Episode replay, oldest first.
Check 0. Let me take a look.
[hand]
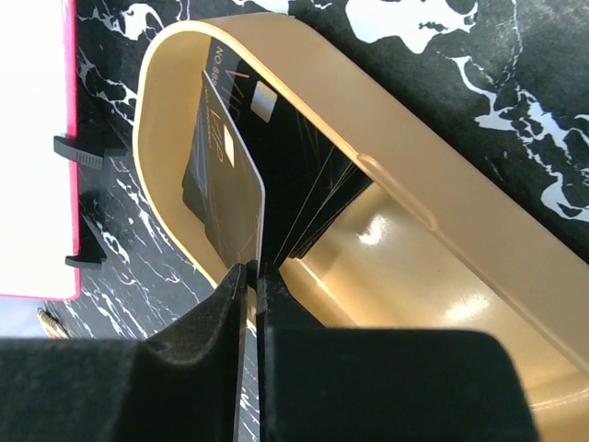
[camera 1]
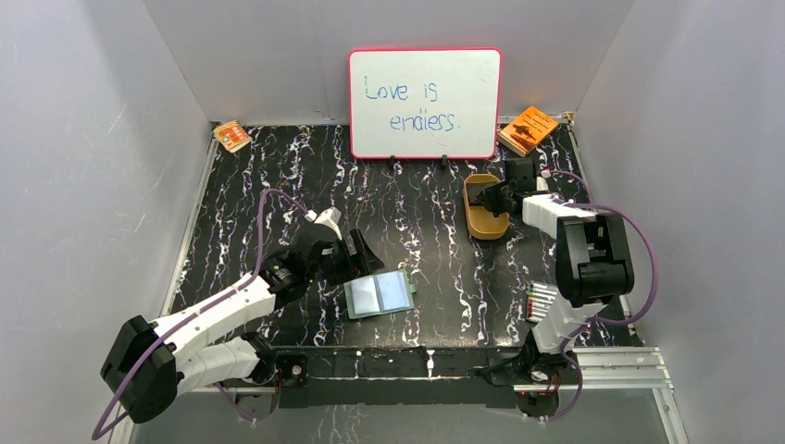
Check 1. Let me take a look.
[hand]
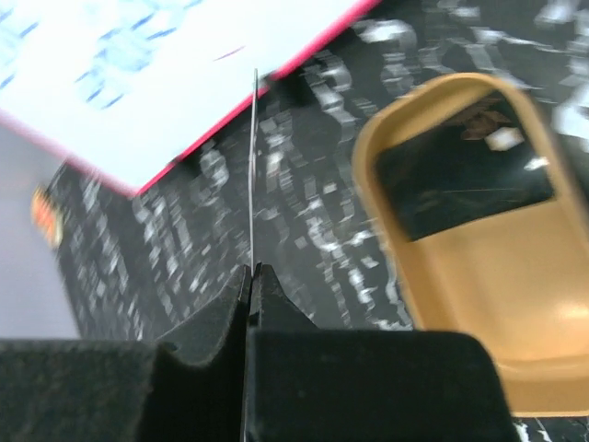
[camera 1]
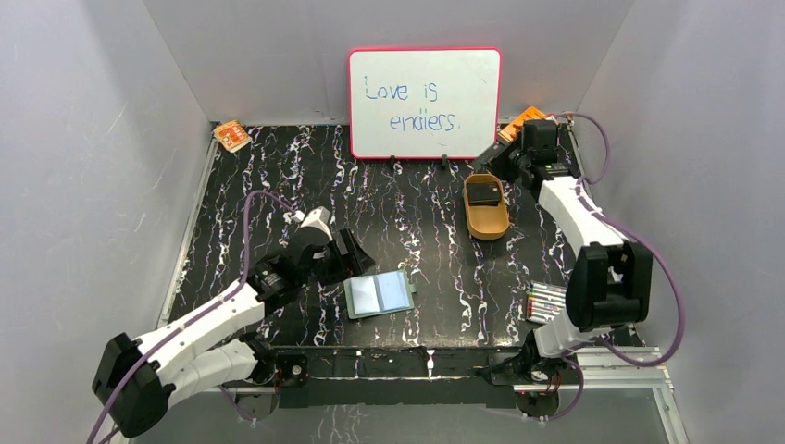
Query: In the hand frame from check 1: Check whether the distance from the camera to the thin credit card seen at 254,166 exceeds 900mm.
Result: no
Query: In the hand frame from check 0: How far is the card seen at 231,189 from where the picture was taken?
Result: 147mm
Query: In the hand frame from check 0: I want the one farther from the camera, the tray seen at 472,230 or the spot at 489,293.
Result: the spot at 489,293
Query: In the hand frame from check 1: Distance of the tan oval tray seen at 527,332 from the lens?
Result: 249mm
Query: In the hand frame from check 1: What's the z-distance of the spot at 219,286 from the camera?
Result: 450mm
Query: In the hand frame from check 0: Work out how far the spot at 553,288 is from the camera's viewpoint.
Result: 100mm
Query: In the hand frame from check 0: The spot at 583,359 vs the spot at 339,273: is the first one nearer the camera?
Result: yes
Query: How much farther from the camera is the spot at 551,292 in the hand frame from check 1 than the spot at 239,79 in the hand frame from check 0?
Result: 105mm
